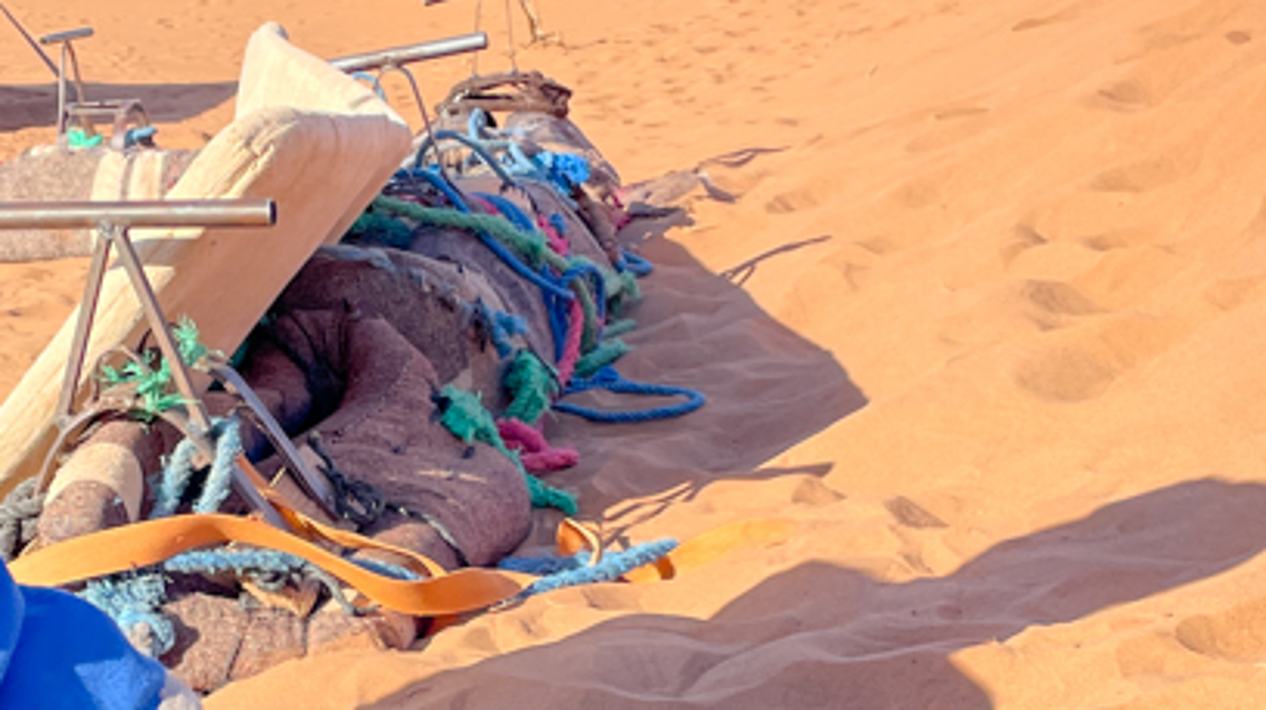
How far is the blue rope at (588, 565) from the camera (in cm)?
367.0
